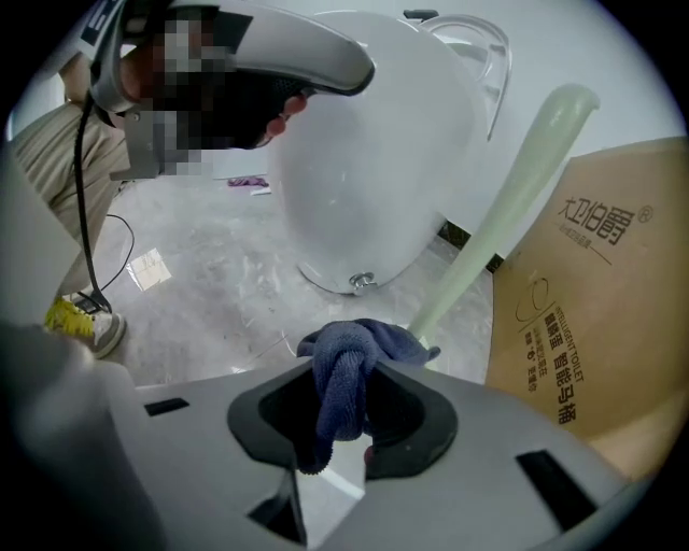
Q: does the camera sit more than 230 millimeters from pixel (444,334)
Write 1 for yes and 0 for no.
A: 1
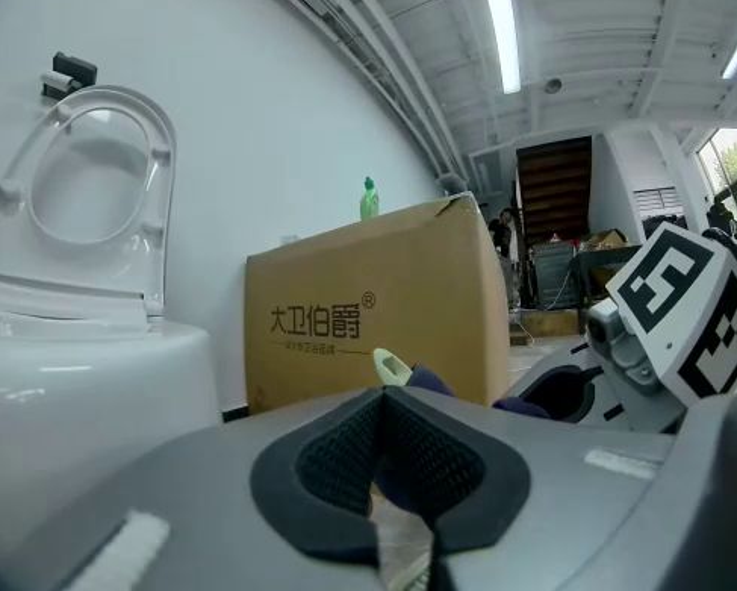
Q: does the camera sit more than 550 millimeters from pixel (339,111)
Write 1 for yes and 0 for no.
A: 1
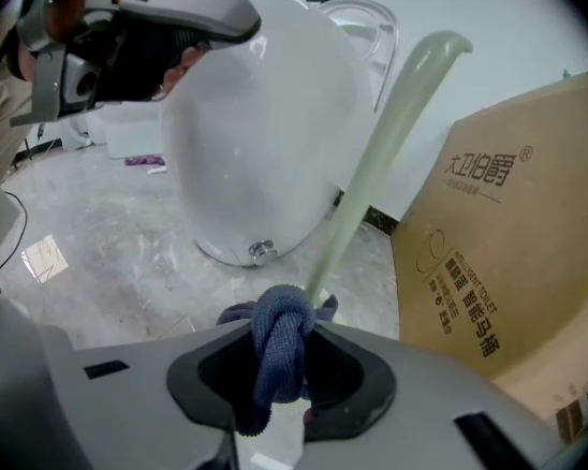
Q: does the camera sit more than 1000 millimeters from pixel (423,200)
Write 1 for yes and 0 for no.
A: 0
